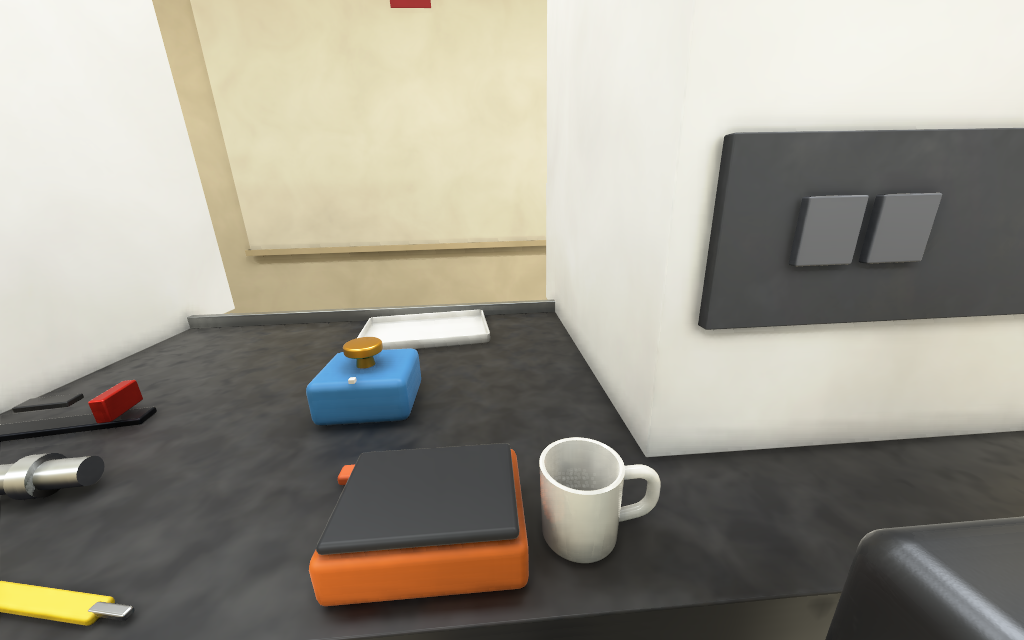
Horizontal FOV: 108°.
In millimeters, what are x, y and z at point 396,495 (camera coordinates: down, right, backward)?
(146, -96, -310)

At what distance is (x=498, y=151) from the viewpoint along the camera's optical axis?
8.244 ft

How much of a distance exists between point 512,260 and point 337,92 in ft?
5.049

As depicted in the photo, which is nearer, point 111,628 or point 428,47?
point 111,628

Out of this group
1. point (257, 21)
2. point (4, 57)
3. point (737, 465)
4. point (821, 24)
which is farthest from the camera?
point (257, 21)

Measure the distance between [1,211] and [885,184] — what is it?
1.132m

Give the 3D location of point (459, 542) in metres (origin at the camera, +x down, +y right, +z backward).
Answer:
(0.163, -0.038, -0.273)

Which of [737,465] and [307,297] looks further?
[307,297]

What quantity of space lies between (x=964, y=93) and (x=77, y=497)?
939mm

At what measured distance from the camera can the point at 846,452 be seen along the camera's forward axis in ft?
1.405

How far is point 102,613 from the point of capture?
0.890ft

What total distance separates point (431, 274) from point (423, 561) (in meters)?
2.620

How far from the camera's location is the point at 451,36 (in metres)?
2.292

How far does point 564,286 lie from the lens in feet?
2.739

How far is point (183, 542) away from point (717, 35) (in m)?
0.631

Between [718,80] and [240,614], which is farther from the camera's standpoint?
[718,80]

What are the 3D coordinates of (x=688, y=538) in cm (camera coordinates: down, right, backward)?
(19.1, 15.5, -32.7)

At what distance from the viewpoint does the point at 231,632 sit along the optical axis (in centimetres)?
26.5

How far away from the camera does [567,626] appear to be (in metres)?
0.271

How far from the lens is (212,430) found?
1.645 feet

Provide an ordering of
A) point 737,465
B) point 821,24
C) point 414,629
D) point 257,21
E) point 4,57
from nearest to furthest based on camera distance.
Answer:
point 414,629
point 821,24
point 737,465
point 4,57
point 257,21

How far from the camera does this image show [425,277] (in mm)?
2786

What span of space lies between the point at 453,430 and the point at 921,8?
601 mm
